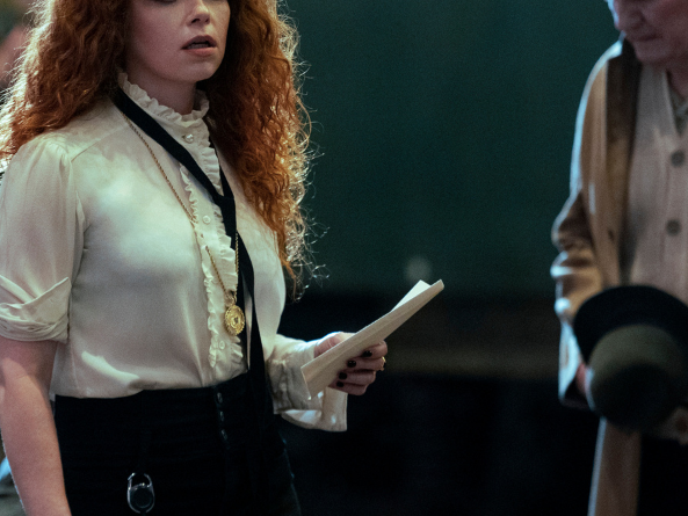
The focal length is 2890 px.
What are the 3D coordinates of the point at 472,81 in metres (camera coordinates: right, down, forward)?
(0.41, -0.56, 9.16)

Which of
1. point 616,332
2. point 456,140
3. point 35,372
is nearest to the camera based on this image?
point 35,372

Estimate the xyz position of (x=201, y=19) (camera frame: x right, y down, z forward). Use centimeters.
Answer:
(-21, -36, 430)

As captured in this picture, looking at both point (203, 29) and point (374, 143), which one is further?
point (374, 143)

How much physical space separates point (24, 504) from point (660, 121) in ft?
7.12

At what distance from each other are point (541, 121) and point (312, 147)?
85cm

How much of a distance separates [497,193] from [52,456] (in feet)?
16.8

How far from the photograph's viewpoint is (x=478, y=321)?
30.0 ft

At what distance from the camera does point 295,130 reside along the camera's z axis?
489cm

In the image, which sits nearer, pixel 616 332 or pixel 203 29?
pixel 203 29

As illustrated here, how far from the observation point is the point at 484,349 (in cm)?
917

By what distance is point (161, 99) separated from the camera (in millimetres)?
4436

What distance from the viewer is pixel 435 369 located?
9379 mm

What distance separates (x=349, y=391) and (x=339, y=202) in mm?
4928

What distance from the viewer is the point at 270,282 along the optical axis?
451 centimetres

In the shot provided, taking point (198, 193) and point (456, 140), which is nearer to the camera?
point (198, 193)

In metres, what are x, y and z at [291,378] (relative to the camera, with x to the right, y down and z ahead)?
(-0.08, 0.19, 4.50)

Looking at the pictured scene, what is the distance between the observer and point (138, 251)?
4.13 meters

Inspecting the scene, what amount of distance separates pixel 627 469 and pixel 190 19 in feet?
6.41

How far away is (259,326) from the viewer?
445 centimetres

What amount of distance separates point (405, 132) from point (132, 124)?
497 cm

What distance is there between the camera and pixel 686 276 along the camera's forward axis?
577 centimetres

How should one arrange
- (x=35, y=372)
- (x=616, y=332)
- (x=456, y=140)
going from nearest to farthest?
(x=35, y=372) → (x=616, y=332) → (x=456, y=140)
